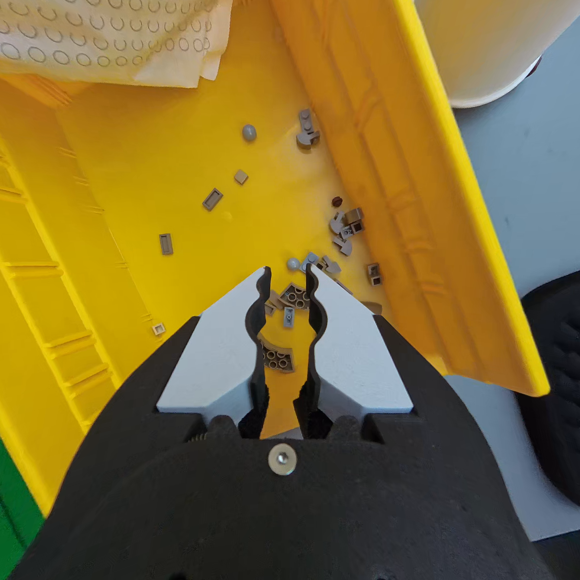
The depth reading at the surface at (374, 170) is 13.2cm.
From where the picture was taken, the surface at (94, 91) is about 18.5cm away.
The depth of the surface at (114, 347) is 16.2cm.
